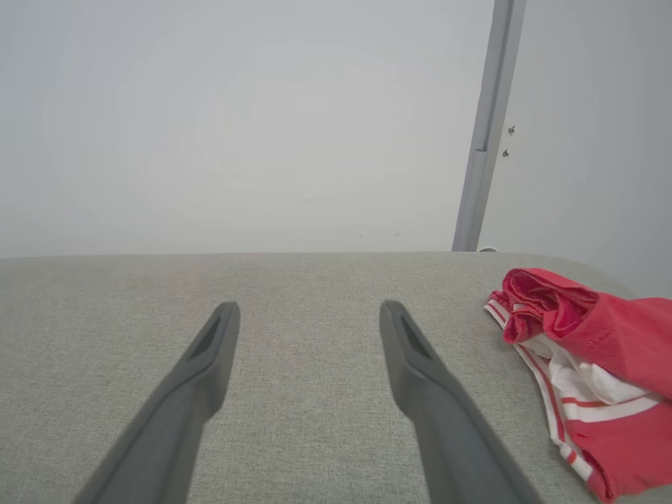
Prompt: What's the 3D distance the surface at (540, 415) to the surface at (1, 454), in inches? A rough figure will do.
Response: 14 in

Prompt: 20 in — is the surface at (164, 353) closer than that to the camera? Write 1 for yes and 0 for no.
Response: 1

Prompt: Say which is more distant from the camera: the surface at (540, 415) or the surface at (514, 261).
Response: the surface at (514, 261)

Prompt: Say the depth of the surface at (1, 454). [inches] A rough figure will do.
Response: 8 in

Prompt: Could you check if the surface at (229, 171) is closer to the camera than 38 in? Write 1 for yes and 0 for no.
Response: 1

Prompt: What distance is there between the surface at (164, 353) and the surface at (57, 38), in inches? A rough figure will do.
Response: 20 in

